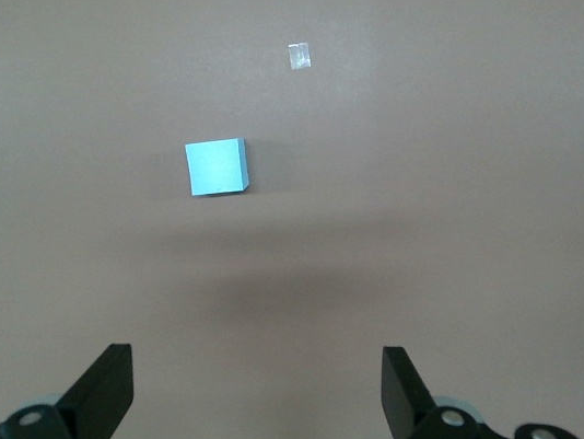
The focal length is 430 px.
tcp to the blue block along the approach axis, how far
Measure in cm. about 33.5 cm
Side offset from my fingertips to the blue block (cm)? left: 6.8 cm
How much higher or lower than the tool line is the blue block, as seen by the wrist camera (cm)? up: 6.7 cm
